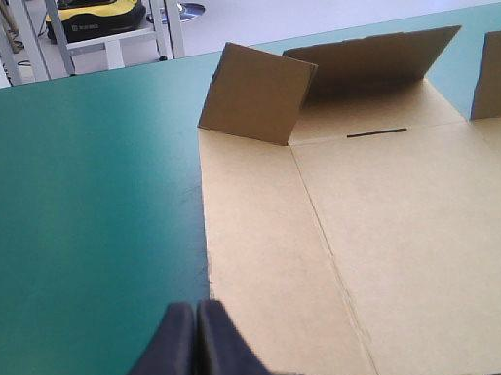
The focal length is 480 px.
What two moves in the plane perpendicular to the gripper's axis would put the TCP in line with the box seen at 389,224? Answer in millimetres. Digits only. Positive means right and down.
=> (158, 75)
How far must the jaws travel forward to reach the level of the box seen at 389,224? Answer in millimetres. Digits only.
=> 253
